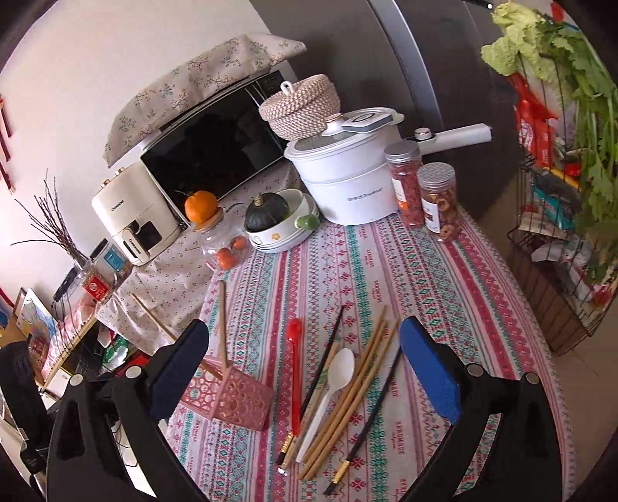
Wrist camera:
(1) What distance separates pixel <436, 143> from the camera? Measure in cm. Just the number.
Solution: 38.1
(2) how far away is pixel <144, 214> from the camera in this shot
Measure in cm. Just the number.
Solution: 59.5
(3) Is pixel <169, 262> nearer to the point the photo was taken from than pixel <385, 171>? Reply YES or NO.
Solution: NO.
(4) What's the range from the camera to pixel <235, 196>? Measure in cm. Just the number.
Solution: 67.0
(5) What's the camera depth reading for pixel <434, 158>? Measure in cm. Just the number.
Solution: 52.1
